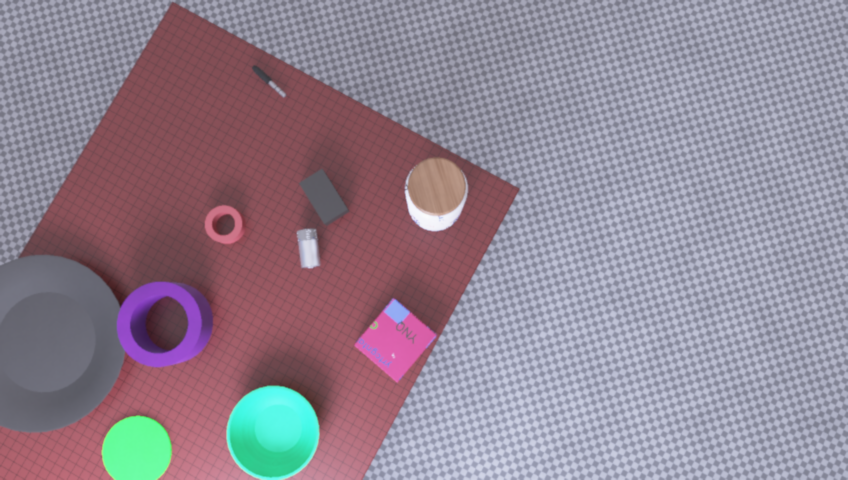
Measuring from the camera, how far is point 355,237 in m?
0.921

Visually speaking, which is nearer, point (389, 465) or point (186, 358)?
point (186, 358)

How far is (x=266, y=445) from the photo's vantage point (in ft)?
2.929

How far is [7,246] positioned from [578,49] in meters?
1.406

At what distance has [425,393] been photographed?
4.928ft

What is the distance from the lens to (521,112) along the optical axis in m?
1.558

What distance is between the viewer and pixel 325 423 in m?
0.899

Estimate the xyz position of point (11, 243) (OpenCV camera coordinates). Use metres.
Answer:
(-0.953, 0.008, 1.535)

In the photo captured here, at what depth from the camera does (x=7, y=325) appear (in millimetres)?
908

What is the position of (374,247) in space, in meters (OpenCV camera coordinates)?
(-0.068, 0.010, 0.920)

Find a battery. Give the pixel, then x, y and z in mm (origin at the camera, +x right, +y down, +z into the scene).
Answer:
(308, 248), at (-155, 11, 894)

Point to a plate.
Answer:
(55, 342)

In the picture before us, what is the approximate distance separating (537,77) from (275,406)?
1.017 m

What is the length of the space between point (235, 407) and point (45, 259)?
330 millimetres

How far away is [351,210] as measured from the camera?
3.033 feet

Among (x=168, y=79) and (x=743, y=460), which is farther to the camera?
(x=743, y=460)

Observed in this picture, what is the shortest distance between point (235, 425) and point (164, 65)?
51.1 centimetres

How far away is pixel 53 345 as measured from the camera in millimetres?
906

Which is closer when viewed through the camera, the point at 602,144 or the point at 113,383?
the point at 113,383
